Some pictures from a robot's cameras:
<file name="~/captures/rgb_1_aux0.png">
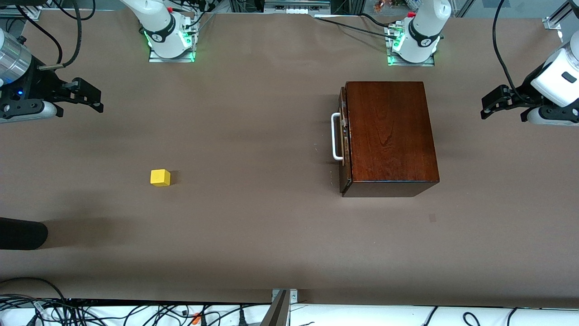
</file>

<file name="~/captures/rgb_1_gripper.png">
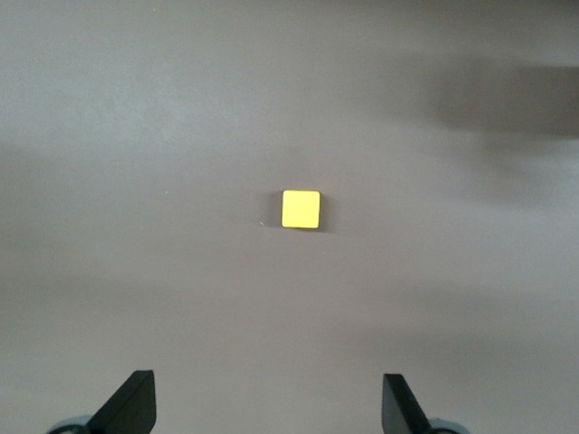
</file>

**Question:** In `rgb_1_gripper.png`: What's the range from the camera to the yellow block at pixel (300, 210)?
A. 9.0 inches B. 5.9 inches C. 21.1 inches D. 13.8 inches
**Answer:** C. 21.1 inches

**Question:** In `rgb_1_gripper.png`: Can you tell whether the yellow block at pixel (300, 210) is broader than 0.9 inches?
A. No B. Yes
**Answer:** B. Yes

